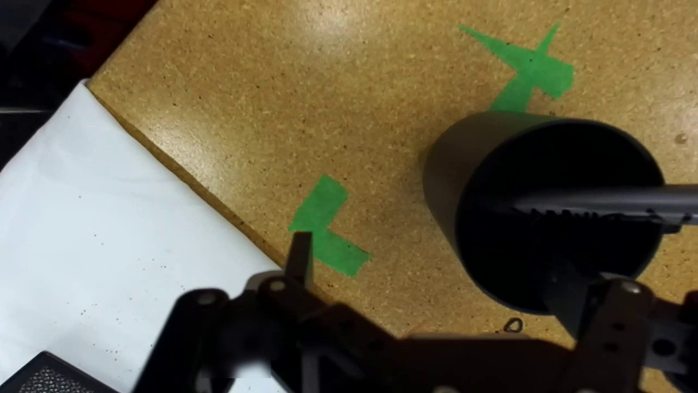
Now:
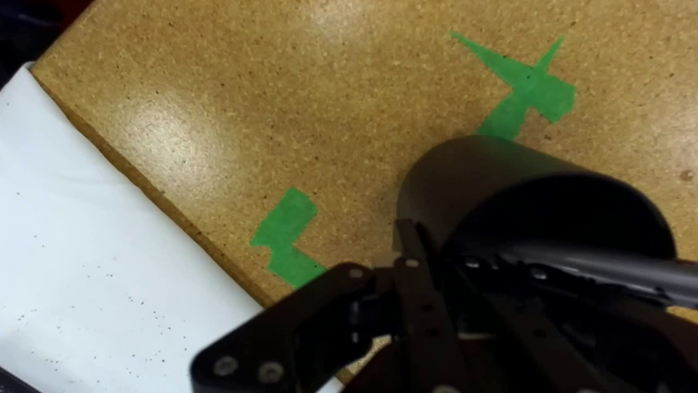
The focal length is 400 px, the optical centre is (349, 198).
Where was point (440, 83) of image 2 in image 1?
[452, 71]
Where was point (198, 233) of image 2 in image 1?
[241, 223]
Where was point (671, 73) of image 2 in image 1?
[658, 47]
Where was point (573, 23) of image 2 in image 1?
[567, 9]
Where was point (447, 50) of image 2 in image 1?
[456, 41]
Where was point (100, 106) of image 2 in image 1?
[149, 114]
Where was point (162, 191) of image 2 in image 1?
[207, 186]
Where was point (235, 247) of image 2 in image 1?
[275, 233]
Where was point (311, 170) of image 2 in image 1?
[340, 158]
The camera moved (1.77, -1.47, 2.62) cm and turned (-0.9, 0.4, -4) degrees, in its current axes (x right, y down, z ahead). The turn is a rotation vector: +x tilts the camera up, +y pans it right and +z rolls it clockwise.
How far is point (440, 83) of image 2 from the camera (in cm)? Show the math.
Match in image 1: (452, 71)
Lens distortion: small
Corrected for the turn = (452, 71) rotated by (0.9, -0.4, 4) degrees = (458, 72)
Disparity in x = 458 − 440 = 18 px
Pixels from centre = 458 − 349 = 109 px
Depth = (focal length × move right − pixels from centre × move ahead) ÷ disparity = (400 × 1.77 − 109 × 2.62) ÷ 18 = (708 − 285.58) ÷ 18 = 422.42 ÷ 18 = 23.5 cm
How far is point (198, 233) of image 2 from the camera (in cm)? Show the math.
Match in image 1: (241, 223)
Lens distortion: small
Corrected for the turn = (241, 223) rotated by (0.9, -0.4, 4) degrees = (237, 209)
Disparity in x = 237 − 198 = 39 px
Pixels from centre = 237 − 349 = -112 px
Depth = (focal length × move right − pixels from centre × move ahead) ÷ disparity = (400 × 1.77 − (-112) × 2.62) ÷ 39 = (708 − (-293.44)) ÷ 39 = 1001.44 ÷ 39 = 25.7 cm
